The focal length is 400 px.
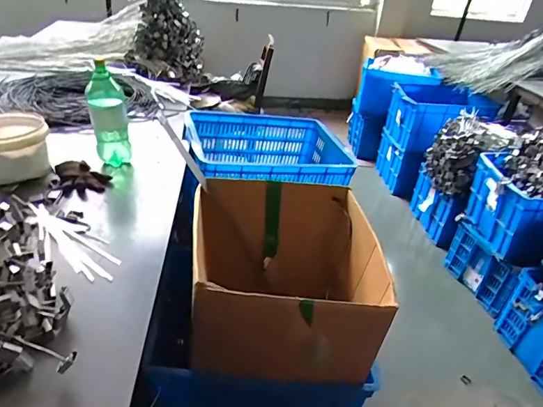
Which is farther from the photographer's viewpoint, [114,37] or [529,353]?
[114,37]

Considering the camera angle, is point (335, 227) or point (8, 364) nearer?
point (8, 364)

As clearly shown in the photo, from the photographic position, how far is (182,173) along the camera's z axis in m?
1.215

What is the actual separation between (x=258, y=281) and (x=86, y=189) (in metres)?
0.619

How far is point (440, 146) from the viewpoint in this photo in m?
2.389

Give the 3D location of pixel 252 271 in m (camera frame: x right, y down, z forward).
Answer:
(-0.064, 0.232, 1.365)

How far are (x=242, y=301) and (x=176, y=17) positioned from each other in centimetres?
196.8

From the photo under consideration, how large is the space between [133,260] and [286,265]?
0.586m

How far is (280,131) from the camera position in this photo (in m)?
1.869

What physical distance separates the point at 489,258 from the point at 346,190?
3.807 ft

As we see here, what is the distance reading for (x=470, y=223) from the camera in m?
2.097

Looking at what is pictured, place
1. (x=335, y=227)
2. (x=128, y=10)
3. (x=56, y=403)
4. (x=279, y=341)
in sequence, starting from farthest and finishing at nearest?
(x=128, y=10), (x=335, y=227), (x=279, y=341), (x=56, y=403)

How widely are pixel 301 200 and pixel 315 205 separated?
0.048 metres

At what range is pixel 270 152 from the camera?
1.923 metres

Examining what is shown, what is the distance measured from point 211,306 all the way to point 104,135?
0.684 m

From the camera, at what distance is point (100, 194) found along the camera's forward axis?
1167 mm

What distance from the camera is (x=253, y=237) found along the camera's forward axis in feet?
4.417

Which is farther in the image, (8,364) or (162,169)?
(162,169)

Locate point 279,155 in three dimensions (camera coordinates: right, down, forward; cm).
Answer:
(4.1, -23.3, 195.2)

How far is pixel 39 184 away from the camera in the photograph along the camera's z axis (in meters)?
1.184

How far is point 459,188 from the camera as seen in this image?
7.235ft

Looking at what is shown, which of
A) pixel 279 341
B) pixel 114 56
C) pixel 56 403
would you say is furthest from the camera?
pixel 114 56

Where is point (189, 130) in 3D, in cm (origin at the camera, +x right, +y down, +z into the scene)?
(-31.1, -27.8, 152.6)
